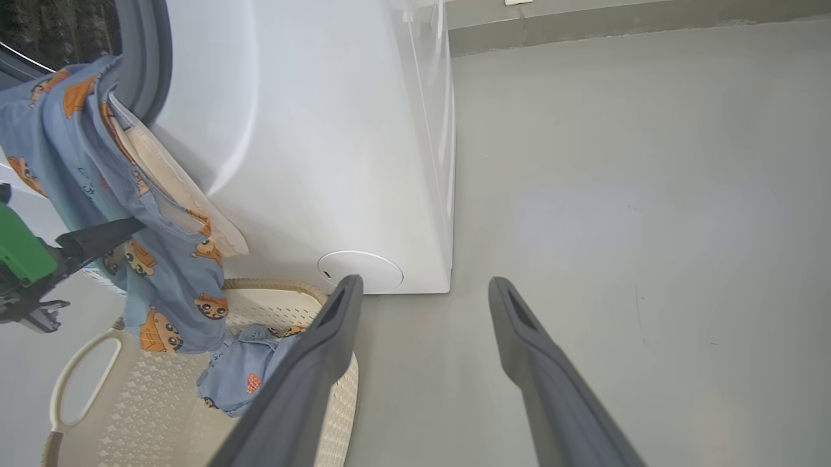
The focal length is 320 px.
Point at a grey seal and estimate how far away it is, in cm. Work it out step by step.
Pixel: (145, 58)
Opposite edges: (123, 62), (172, 61)
Size in the image = √((172 - 123)² + (62 - 61)²) = 49 px
True size ≈ 3.4 cm
Distance = focal length × true size / size in the image = 320 × 3.4 / 49 = 22.2 cm
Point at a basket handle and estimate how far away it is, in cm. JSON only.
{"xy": [84, 350], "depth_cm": 31.4}
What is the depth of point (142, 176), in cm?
26.0
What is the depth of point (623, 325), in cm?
36.1
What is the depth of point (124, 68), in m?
0.217
